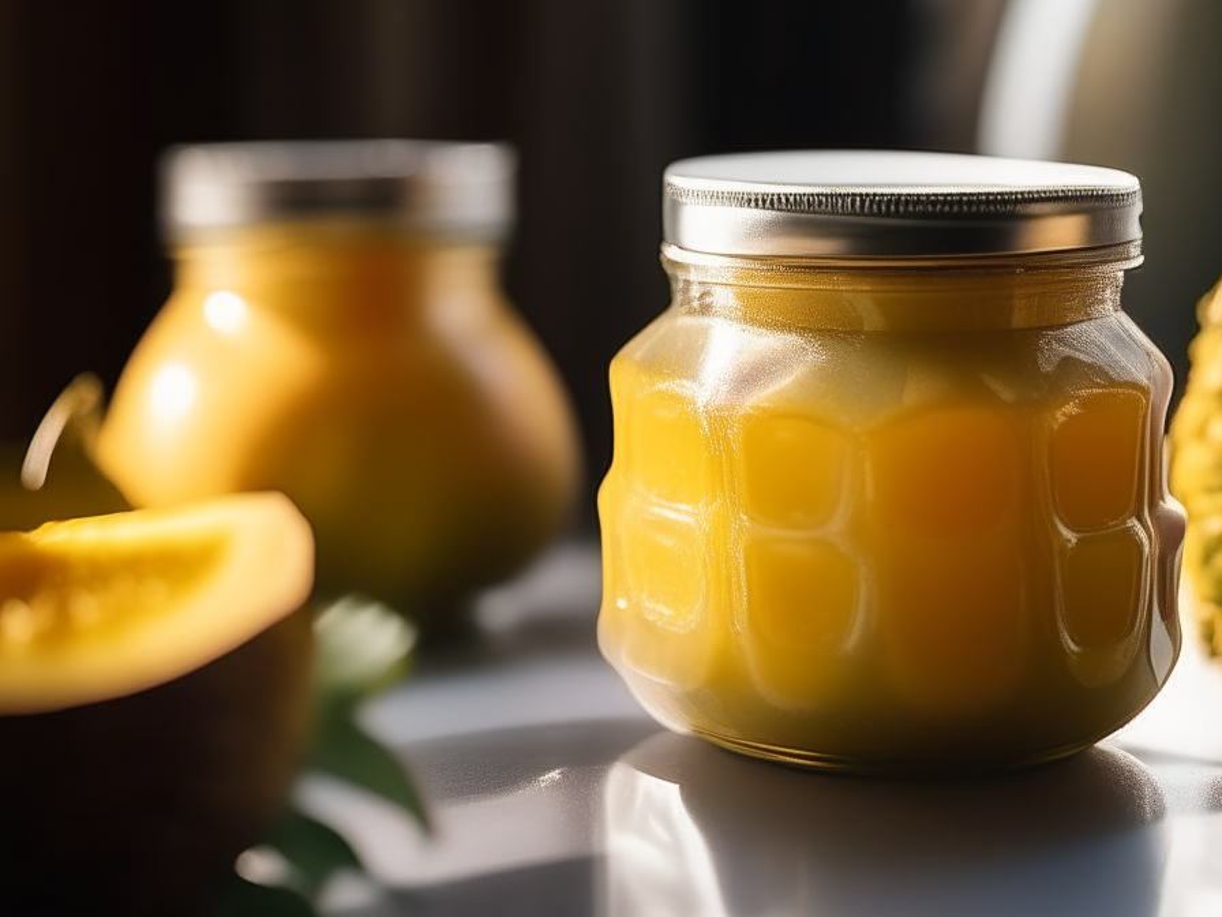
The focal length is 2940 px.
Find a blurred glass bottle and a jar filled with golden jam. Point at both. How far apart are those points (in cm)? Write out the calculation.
Blurred glass bottle: pixel (349, 365), depth ≈ 52.8 cm
Jar filled with golden jam: pixel (891, 466), depth ≈ 43.0 cm
Offset in the image plane ≈ 9.1 cm
Depth offset = 52.8 − 43.0 = 9.8 cm
Straight-line distance = √(offset in the image plane² + depth offset²) = √(9.1² + 9.8²) = 13.4 cm
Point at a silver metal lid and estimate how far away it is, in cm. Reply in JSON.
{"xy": [895, 205], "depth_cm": 43.0}
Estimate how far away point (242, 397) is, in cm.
52.1
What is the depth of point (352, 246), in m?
0.54
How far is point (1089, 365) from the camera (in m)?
0.44
